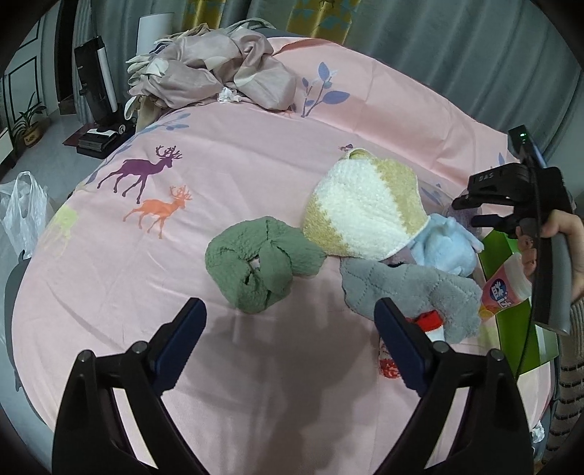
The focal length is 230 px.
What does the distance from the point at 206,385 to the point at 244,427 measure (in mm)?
43

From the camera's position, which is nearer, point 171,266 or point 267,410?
point 267,410

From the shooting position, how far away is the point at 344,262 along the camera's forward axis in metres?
0.226

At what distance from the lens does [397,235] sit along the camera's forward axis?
21.2 centimetres

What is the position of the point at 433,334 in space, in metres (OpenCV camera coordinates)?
(0.126, 0.085, 0.158)

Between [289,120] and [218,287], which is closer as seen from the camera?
[218,287]

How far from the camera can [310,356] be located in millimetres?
167

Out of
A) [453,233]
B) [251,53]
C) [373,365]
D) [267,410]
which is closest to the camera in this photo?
[267,410]

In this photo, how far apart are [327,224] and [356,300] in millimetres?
78

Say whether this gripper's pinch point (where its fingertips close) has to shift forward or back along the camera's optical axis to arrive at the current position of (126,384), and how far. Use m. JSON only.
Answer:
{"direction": "back", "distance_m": 0.086}

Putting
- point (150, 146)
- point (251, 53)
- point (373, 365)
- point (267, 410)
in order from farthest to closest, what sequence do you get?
point (251, 53), point (150, 146), point (373, 365), point (267, 410)

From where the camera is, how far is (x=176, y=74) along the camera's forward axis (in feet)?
0.948

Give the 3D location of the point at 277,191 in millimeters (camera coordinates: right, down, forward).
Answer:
(-19, -59, 273)

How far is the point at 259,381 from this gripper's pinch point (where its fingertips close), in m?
0.079

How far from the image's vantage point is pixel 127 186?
21.1cm

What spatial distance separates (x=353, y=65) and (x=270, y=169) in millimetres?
393

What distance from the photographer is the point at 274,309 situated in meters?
0.186

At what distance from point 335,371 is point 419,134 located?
569 mm

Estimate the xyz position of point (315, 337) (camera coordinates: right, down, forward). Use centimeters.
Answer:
(2.0, 8.4, 17.9)

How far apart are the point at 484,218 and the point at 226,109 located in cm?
48.0

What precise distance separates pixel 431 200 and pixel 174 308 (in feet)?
1.483

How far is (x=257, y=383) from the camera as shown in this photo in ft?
0.471

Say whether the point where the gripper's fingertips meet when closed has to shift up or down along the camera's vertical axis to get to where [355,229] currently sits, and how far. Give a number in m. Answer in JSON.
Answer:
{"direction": "up", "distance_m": 0.044}

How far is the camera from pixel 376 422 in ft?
0.448

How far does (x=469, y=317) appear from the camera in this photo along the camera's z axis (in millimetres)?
145

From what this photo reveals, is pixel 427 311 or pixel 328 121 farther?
pixel 328 121

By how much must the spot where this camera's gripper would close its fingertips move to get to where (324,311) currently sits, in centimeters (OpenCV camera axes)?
(2.9, 3.1, 6.6)
